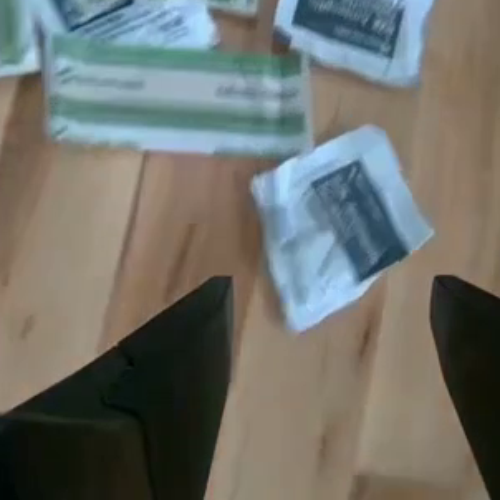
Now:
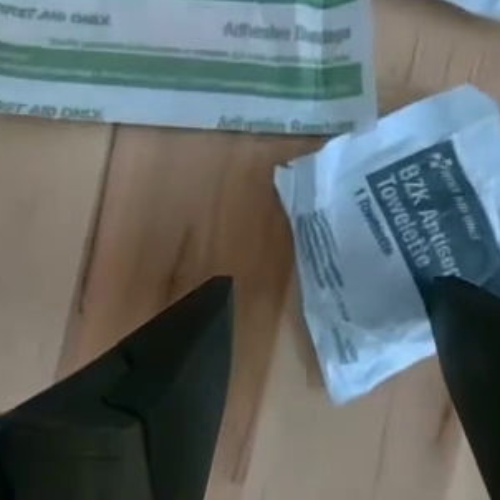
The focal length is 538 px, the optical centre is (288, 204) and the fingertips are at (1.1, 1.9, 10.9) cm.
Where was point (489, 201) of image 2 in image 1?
[386, 197]
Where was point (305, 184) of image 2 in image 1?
[271, 188]
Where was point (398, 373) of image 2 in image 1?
[336, 310]
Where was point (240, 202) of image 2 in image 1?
[227, 202]
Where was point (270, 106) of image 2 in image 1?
[247, 139]
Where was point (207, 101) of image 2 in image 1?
[207, 136]
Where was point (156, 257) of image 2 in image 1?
[172, 238]
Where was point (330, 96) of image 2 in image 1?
[285, 132]
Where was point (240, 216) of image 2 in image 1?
[227, 210]
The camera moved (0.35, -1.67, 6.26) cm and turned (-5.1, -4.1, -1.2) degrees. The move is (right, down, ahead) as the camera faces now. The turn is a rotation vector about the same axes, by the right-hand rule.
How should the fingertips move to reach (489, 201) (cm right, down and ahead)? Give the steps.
Same point in image 1: (386, 197)
Lens distortion: small
Without the rotation = (386, 197) rotated by (5.1, 4.1, 1.2) degrees = (428, 151)
Shift in x = 428 - 489 = -61 px
Pixels from centre = 428 - 288 = 140 px
Depth = (focal length * move right - pixels from centre * move ahead) / shift = (538 * 0.35 - 140 * 6.26) / (-61) = (188.3 - 876.4) / (-61) = -688.1 / (-61) = 11.3 cm
Right of the camera = (x - centre x) * depth / focal length = (489 - 288) * 11.3 / 538 = 4.2 cm
Down from the camera = (y - centre y) * depth / focal length = (201 - 204) * 11.3 / 538 = -0.1 cm
Offset = (right, down, depth) - fingertips = (4.2, -0.1, 11.3) - (1.1, 1.9, 10.9) = (3.1, -2.0, 0.4) cm
Would closing now pinch that exact spot? maybe
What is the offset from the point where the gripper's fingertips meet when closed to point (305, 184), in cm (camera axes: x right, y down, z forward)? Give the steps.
Same point in image 1: (271, 188)
Lens distortion: small
Without the rotation = (271, 188) rotated by (5.1, 4.1, 1.2) degrees = (310, 140)
Shift in y = 140 - 184 = -44 px
Pixels from centre = 140 - 204 = -64 px
Depth = (focal length * move down - pixels from centre * move ahead) / shift = (538 * (-1.67) - (-64) * 6.26) / (-44) = (-898.46 - (-400.64)) / (-44) = -497.82 / (-44) = 11.3 cm
Right of the camera = (x - centre x) * depth / focal length = (305 - 288) * 11.3 / 538 = 0.4 cm
Down from the camera = (y - centre y) * depth / focal length = (184 - 204) * 11.3 / 538 = -0.4 cm
Offset = (right, down, depth) - fingertips = (0.4, -0.4, 11.3) - (1.1, 1.9, 10.9) = (-0.7, -2.3, 0.4) cm
Would closing now pinch that exact spot? no
